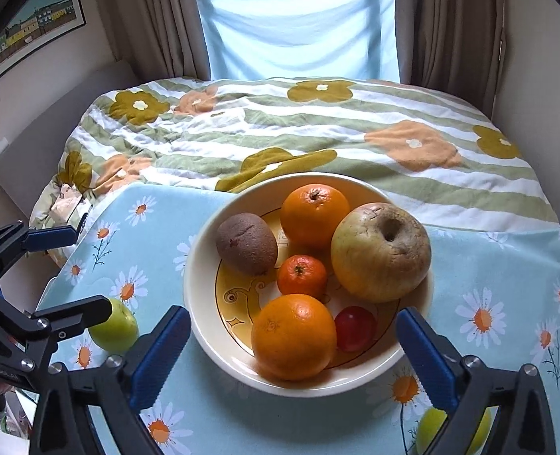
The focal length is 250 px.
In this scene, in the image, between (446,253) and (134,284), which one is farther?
(134,284)

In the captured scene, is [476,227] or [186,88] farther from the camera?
[186,88]

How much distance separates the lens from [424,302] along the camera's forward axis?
0.466ft

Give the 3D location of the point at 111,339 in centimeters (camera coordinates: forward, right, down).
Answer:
(15.8, -14.7, 9.4)

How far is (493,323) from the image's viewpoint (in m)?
0.143

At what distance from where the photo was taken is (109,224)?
305 millimetres

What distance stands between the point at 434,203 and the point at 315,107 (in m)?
0.527

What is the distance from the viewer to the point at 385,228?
0.150 metres

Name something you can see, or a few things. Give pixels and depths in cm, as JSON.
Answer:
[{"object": "bowl", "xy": [211, 255], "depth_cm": 21.5}, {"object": "orange", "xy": [293, 337], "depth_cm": 12.9}]

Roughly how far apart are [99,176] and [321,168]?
0.805 metres

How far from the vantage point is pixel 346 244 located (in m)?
0.149

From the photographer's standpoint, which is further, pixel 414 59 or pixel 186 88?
pixel 186 88

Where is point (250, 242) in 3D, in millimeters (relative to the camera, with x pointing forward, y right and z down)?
(191, -23, 12)

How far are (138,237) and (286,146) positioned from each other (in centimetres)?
49.0

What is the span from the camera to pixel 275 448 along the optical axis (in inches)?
4.82

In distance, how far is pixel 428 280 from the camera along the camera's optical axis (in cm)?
15.1

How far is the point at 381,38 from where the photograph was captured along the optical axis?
3.076ft

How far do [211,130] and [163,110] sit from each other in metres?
0.429
